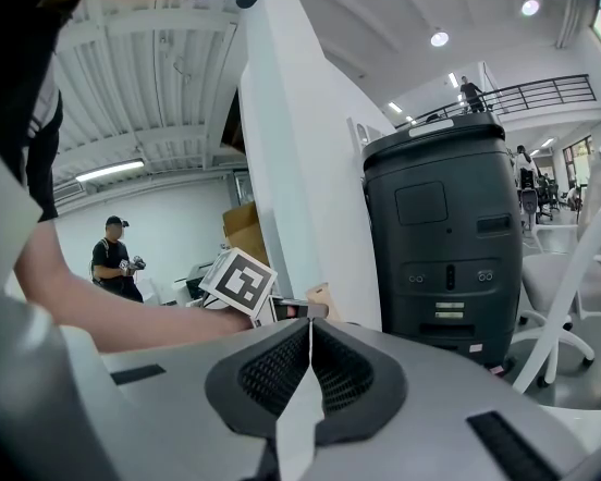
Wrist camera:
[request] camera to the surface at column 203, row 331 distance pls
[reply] Looking through the camera, the surface at column 203, row 331 is about 17.6 centimetres away.
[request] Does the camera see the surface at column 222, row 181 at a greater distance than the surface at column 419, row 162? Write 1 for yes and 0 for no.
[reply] 1
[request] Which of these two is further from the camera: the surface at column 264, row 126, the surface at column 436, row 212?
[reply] For the surface at column 264, row 126 versus the surface at column 436, row 212, the deeper object is the surface at column 264, row 126.
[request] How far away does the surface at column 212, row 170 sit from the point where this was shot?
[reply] Looking through the camera, the surface at column 212, row 170 is about 318.0 centimetres away.
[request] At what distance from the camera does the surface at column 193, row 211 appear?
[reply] Looking through the camera, the surface at column 193, row 211 is about 333.3 centimetres away.
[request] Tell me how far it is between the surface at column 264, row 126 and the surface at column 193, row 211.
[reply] The 3D distance between the surface at column 264, row 126 and the surface at column 193, row 211 comes to 366.0 centimetres.
